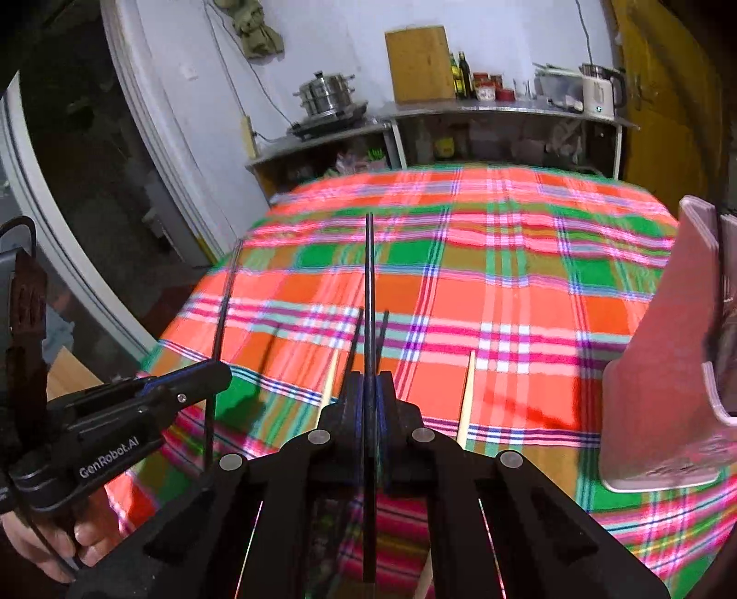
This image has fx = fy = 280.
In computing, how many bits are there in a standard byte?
Eight bits
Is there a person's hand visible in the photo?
Yes, part of a hand can be seen at the lower left.
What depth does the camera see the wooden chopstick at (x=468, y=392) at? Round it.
Estimated at 7 inches.
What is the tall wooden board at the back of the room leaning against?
The white wall
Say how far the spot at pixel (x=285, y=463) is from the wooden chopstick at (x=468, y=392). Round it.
The distance is about 6 inches.
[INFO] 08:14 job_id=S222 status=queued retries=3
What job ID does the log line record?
S222
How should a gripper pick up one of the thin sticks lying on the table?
Close the jaws gently around the middle of the stick so it stays balanced and doesn't roll or slip.
